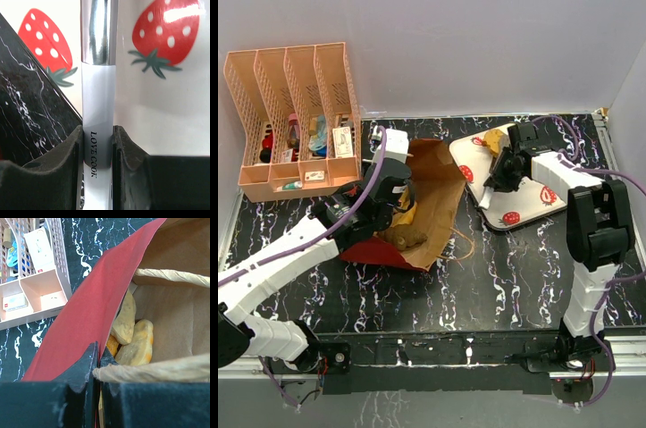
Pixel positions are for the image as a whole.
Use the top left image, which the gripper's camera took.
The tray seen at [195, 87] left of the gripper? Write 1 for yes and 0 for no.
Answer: 0
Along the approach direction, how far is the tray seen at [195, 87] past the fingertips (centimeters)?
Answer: 2.1 cm
